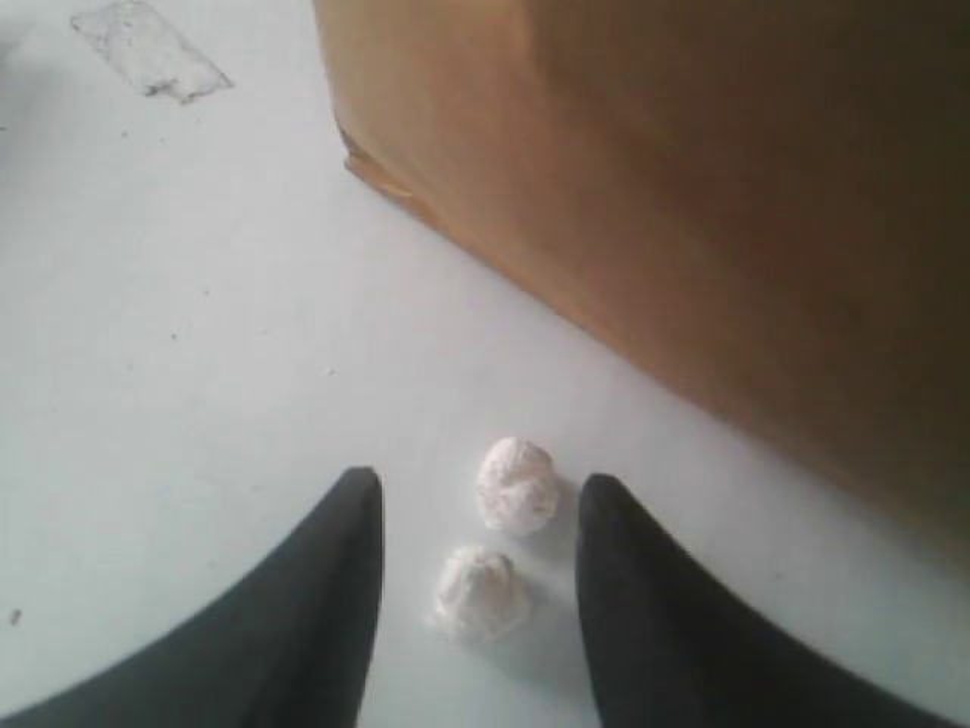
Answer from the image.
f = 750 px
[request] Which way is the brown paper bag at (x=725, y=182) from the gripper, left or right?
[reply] right
